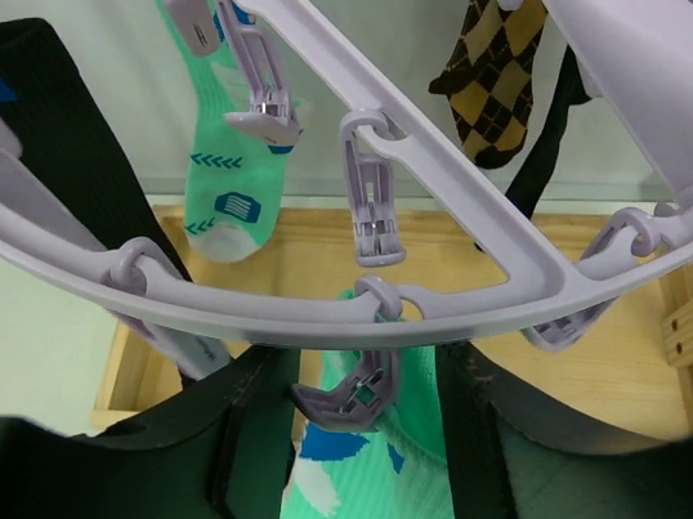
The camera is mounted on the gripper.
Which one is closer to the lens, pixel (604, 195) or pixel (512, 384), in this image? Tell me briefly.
I'd say pixel (512, 384).
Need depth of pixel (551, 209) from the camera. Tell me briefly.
It's 523 millimetres away.
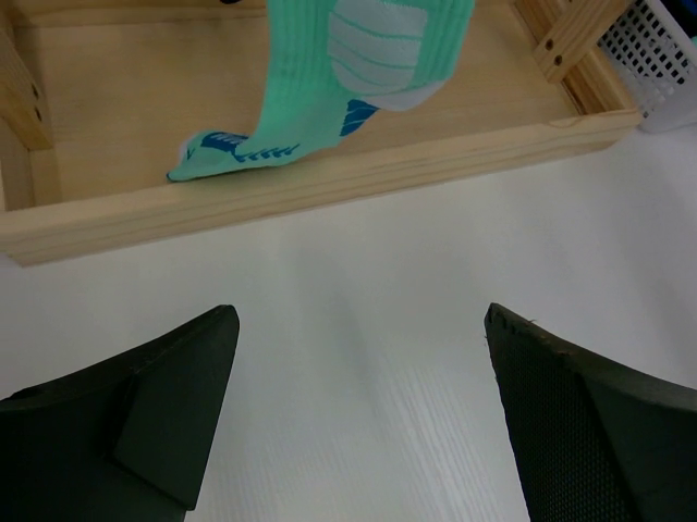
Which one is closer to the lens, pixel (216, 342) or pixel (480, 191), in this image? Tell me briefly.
I'd say pixel (216, 342).
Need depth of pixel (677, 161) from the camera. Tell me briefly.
It's 495 millimetres away.
